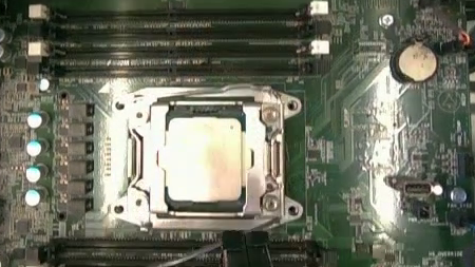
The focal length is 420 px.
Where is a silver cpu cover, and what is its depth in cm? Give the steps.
Position in the image: (205, 160)
Edges: (128, 157), (283, 157)
Size in pixels = 283 - 128 = 155 px
Real size ~ 8.2 cm
Depth = focal length * real size / size in pixels = 420 * 8.2 / 155 = 22.2 cm
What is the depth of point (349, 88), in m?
0.227
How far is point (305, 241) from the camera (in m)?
0.219
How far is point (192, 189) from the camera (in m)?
0.218
